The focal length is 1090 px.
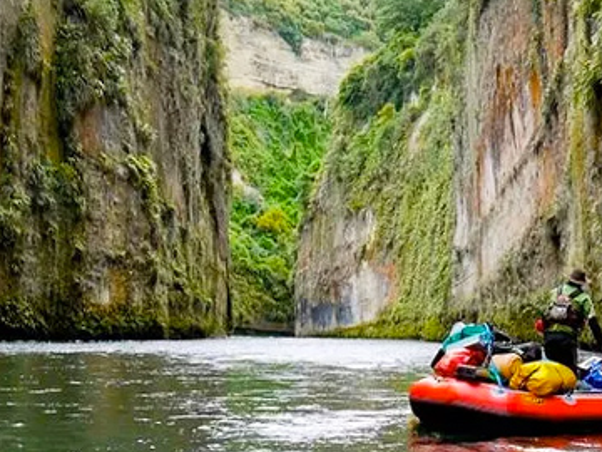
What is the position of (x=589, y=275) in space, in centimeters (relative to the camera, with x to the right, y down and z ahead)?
(646, 110, 2401)

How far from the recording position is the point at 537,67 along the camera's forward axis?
3287cm

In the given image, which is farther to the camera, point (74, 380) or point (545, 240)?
point (545, 240)

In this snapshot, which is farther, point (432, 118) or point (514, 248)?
point (432, 118)

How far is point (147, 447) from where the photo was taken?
7.47 metres

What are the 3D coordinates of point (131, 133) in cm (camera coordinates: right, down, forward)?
(-584, -319, 3866)

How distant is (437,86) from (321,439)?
51707 millimetres

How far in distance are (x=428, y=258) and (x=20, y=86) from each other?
26.8m

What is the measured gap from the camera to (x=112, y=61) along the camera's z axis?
37263mm

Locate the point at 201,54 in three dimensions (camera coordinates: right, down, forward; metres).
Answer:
(-4.61, -8.01, 52.20)

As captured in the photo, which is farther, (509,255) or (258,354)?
(509,255)

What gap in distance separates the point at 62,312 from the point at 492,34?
18595mm

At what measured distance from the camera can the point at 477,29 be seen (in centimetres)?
4368

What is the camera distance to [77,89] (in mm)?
35581

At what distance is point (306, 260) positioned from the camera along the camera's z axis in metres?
79.9

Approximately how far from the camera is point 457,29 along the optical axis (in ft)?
163

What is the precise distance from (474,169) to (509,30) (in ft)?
27.4

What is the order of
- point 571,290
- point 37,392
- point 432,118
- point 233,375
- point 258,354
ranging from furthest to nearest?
point 432,118
point 258,354
point 233,375
point 37,392
point 571,290

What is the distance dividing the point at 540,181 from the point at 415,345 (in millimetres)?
8489

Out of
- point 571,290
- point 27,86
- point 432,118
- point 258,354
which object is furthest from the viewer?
point 432,118

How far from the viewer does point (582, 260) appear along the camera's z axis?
82.1 feet

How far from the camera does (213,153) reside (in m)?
55.1

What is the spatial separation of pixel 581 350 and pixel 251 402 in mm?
12499
